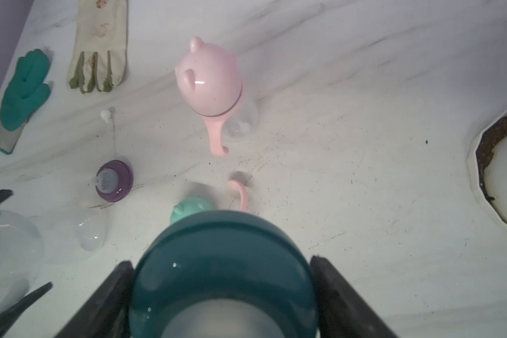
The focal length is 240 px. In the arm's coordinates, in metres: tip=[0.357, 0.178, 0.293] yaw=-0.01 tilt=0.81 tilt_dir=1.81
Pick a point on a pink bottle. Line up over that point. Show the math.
Pink bottle: pixel (211, 87)
Spot straight below the gripper: (222, 273)
Error right in the picture ≈ -0.037 m
Error up in the picture ≈ 0.135 m
Picture right, in the arm's axes = (cos(yaw), sin(yaw)) = (cos(-0.01), sin(-0.01)) = (1.000, -0.010)
Picture up, in the arm's axes = (-sin(yaw), cos(yaw)) = (0.010, 1.000)
Move = error right × picture right + error up × picture up = -0.037 × (1.000, -0.010) + 0.135 × (0.010, 1.000) = (-0.036, 0.135) m
Target = tip + move = (0.357, 0.178) + (-0.036, 0.135) = (0.321, 0.313) m
Distance to move = √((-0.036)² + 0.135²) = 0.140 m
Already lined up (within 0.02 m)? 0.140 ≥ 0.02, so no
